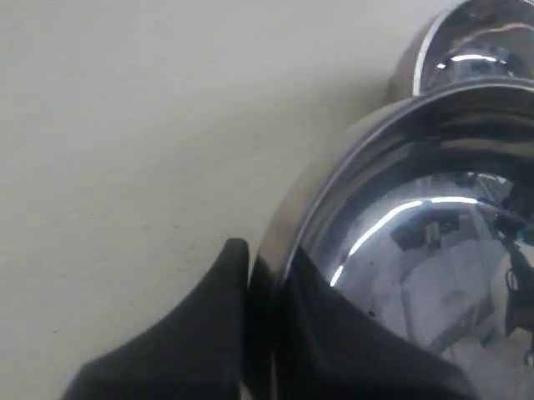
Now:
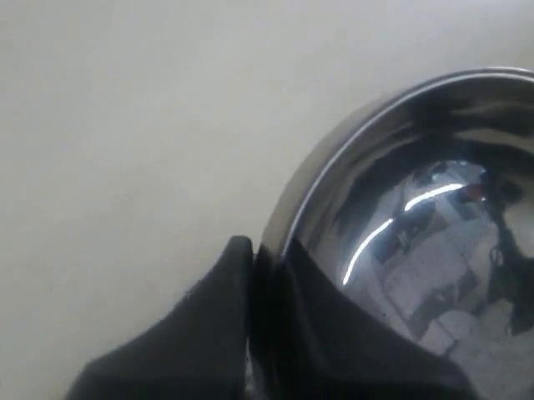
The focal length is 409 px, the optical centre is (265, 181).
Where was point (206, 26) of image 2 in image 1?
out of view
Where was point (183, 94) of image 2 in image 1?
[328, 41]
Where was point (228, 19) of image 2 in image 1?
out of view
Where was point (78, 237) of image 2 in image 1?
[188, 167]
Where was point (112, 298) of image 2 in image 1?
[212, 246]
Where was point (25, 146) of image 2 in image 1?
[153, 49]
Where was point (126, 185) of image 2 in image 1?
[251, 123]
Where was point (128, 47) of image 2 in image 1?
out of view
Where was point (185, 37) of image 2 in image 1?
out of view
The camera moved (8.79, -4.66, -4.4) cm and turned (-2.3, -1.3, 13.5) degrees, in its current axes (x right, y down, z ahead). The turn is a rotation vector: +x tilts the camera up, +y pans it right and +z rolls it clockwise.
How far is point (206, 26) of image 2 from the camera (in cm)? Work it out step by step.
In image 1: out of view, so can't triangulate
Estimated depth: about 33.0 cm
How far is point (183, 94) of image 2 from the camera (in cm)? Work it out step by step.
In image 1: (328, 41)
Lens distortion: small
Without the rotation = (328, 41) rotated by (2.3, 1.3, -13.5) degrees = (301, 10)
Shift in x = 301 - 183 = 118 px
Pixels from centre = 301 - 265 = 36 px
Depth = (focal length * move right - pixels from centre * move ahead) / shift = (409 * 8.79 - 36 * (-4.4)) / 118 = (3595.11 - (-158.4)) / 118 = 3753.51 / 118 = 31.8 cm
